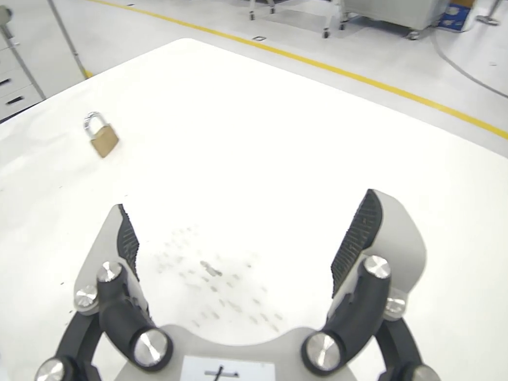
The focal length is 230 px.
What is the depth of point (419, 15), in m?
2.18
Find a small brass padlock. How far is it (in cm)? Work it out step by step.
Pixel: (105, 139)
Endpoints: (90, 139), (110, 126)
Span in the image = √((110 - 90)² + (139 - 126)²) = 24 px
True span ≈ 3.6 cm
Depth = focal length × true span / span in the image = 230 × 3.6 / 24 = 34.5 cm
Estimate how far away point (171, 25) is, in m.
2.90
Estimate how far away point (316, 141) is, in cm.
34.7
